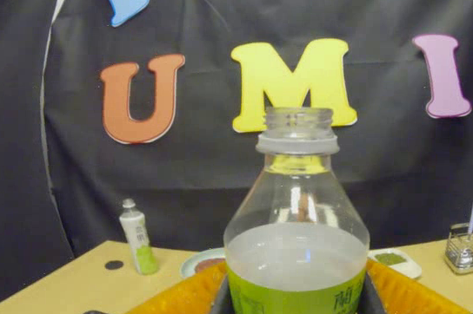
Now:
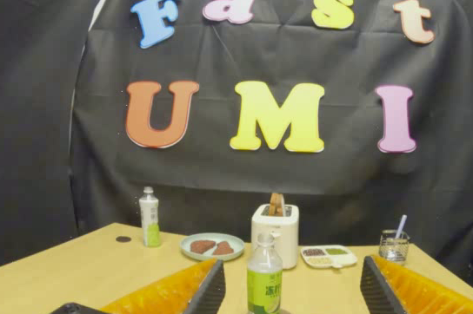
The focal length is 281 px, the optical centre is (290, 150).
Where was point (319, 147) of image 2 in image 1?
[351, 117]
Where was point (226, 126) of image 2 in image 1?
[225, 103]
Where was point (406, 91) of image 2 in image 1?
[450, 41]
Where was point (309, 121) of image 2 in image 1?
[333, 85]
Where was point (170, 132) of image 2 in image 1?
[156, 120]
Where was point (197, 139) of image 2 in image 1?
[191, 125]
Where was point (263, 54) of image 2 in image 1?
[262, 10]
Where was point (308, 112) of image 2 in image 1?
[330, 74]
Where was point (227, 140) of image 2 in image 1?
[229, 121]
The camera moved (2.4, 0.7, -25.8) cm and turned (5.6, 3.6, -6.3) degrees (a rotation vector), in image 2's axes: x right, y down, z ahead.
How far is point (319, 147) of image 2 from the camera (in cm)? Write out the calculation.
In image 1: (351, 117)
Lens distortion: too large to triangulate
Depth by eye ≈ 102.1 cm
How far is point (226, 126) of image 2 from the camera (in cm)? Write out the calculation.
In image 1: (225, 103)
Lens distortion: too large to triangulate
Depth by eye ≈ 102.2 cm
